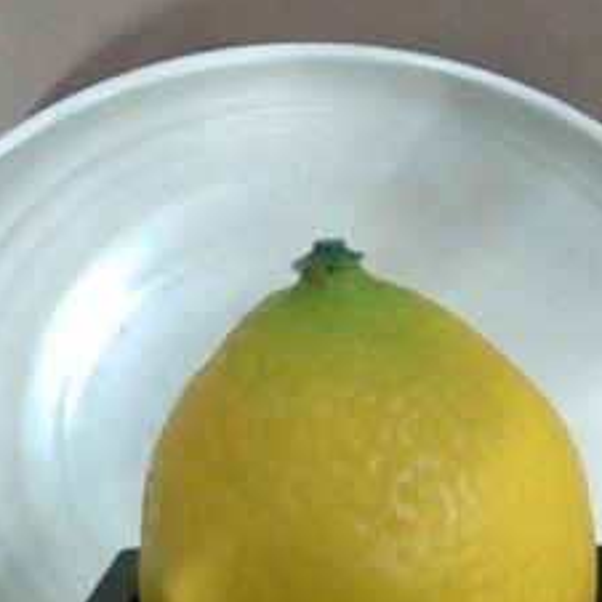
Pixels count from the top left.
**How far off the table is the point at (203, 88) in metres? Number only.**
0.020

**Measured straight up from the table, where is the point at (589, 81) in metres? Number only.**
0.000

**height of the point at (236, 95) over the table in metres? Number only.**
0.017

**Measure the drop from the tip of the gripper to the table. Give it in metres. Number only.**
0.076

